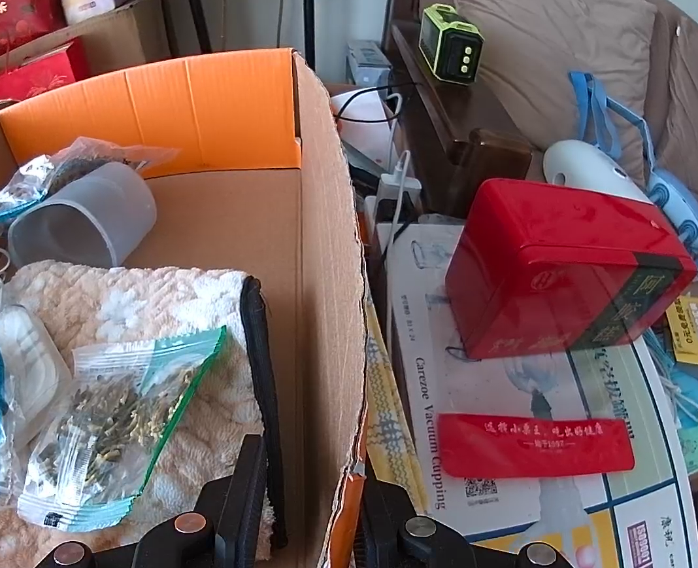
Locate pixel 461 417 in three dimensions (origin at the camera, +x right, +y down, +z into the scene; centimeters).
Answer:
(7.9, 8.8, 25.7)

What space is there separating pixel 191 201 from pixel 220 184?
2.5cm

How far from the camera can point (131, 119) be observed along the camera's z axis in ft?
0.78

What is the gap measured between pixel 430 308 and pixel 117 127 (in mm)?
277

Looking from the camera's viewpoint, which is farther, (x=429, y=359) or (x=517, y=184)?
(x=429, y=359)

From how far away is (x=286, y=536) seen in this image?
0.13 metres

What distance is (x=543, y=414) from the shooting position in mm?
271

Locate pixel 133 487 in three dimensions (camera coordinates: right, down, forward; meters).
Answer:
(-0.063, 0.059, 0.095)

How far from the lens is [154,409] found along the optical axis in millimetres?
113

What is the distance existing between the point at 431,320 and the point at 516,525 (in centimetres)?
16.8

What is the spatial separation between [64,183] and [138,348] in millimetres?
102

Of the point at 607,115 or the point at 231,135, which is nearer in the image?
the point at 231,135

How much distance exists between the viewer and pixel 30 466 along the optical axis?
97 mm

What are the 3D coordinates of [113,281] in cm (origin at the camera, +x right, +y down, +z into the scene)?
(-11.0, -0.4, 16.7)

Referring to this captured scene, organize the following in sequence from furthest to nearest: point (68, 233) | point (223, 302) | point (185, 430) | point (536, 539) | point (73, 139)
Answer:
point (73, 139) → point (536, 539) → point (68, 233) → point (223, 302) → point (185, 430)

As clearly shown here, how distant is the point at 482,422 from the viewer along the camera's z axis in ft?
0.84

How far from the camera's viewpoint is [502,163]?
15.58 inches

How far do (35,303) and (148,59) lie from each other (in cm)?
63.8

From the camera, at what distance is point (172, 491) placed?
0.334 ft

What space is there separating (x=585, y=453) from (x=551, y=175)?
53.3cm

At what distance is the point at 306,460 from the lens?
0.498ft

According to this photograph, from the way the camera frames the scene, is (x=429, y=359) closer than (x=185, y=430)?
No

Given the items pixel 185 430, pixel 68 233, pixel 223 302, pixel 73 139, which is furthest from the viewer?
pixel 73 139
